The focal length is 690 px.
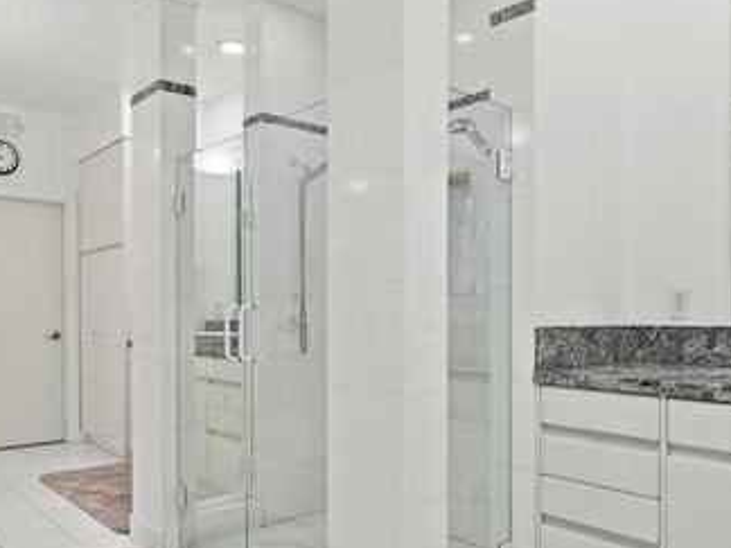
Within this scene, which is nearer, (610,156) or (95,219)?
(610,156)

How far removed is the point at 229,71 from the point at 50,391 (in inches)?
121

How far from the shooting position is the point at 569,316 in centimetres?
243

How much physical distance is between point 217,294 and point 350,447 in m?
1.28

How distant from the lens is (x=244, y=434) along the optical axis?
2.86 meters

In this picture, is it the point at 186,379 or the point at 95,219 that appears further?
the point at 95,219

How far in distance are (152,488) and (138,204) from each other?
1.34 metres

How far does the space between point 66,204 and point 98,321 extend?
1084mm

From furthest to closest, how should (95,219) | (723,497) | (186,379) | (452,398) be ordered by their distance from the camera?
1. (95,219)
2. (186,379)
3. (452,398)
4. (723,497)

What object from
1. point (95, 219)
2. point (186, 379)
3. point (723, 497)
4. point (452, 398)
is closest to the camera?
point (723, 497)

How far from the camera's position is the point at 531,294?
234 centimetres

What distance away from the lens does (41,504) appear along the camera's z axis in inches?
154

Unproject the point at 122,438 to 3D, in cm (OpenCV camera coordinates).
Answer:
(-183, 125, 515)

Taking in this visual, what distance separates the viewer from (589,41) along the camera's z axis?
8.51 ft

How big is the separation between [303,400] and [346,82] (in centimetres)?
132

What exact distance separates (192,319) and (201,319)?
68 mm

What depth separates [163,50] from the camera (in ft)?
10.8

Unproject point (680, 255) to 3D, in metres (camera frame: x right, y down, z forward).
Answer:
(1.16, -0.06, 2.56)

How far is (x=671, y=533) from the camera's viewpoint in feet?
6.13

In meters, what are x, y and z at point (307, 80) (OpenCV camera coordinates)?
(-0.32, -1.07, 3.96)

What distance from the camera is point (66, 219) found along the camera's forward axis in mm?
5939

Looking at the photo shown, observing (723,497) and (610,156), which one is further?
(610,156)

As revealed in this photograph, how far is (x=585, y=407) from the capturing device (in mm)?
2120
